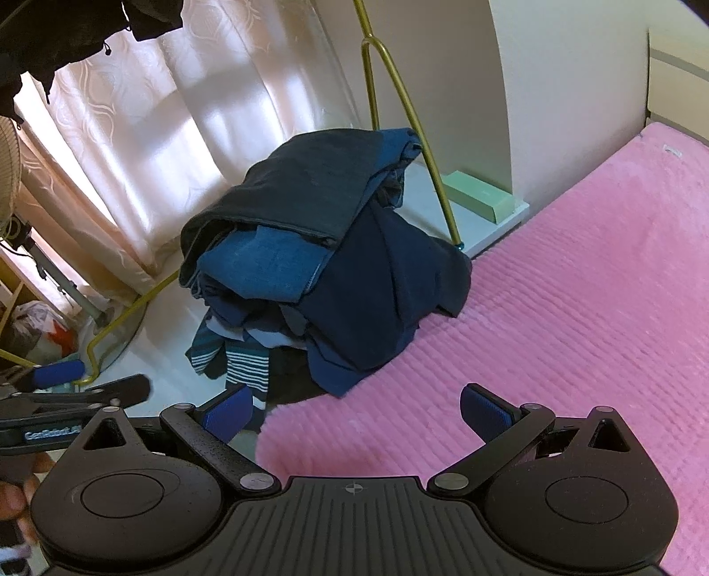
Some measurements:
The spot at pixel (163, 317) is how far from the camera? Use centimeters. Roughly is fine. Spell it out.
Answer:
eighty-three centimetres
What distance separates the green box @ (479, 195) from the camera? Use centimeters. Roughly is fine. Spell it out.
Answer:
seventy-one centimetres
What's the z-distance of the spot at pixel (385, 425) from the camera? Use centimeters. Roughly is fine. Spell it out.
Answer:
forty-nine centimetres
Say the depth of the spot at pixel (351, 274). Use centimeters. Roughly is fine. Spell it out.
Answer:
forty-seven centimetres
